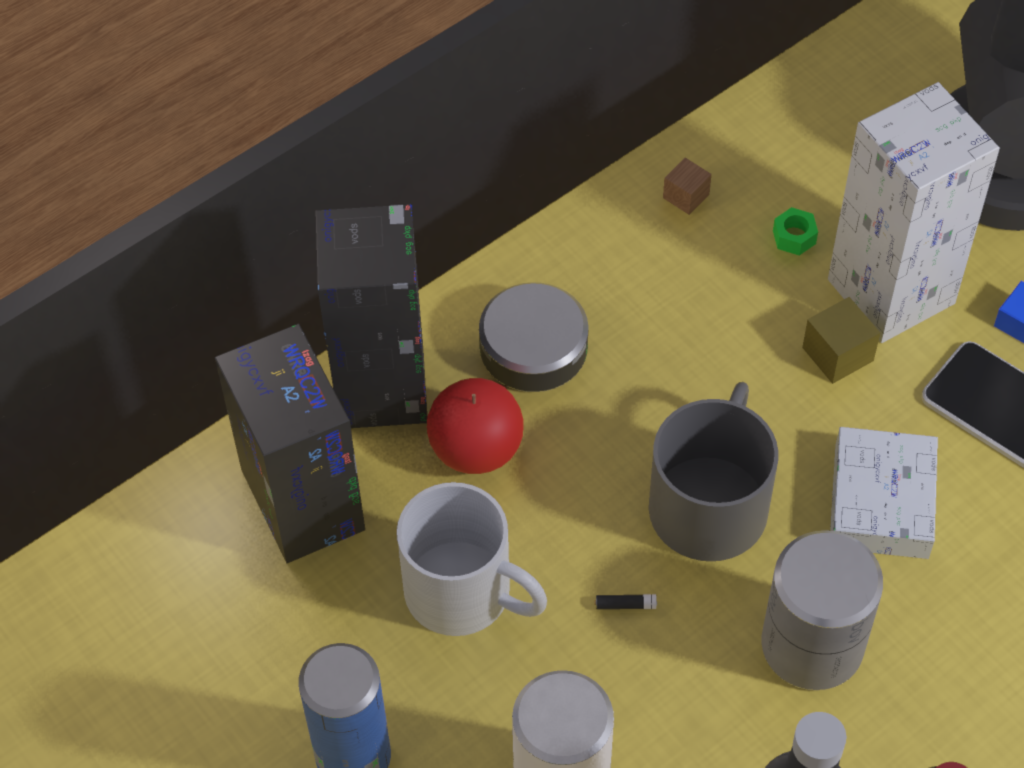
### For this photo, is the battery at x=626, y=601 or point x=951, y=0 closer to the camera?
The battery at x=626, y=601.

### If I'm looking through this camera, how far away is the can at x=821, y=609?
4.8 ft.

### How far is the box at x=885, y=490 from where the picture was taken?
5.2 ft.

